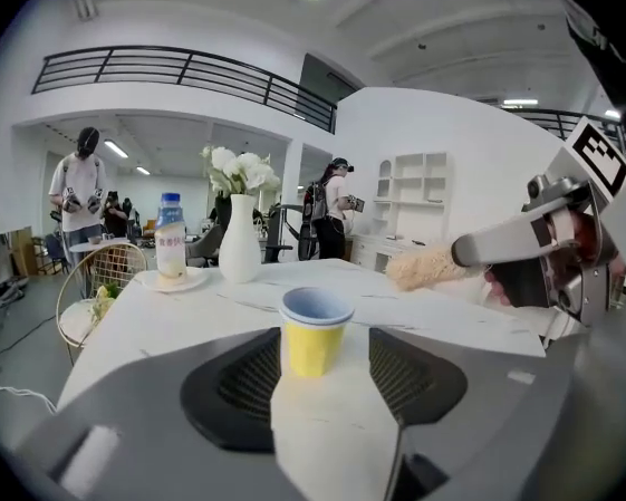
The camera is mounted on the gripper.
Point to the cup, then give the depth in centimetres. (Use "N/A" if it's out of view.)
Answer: 314,331, 13.0 cm
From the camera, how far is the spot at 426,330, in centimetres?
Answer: about 23.4 cm
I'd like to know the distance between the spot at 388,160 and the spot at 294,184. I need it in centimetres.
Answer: about 164.2 cm
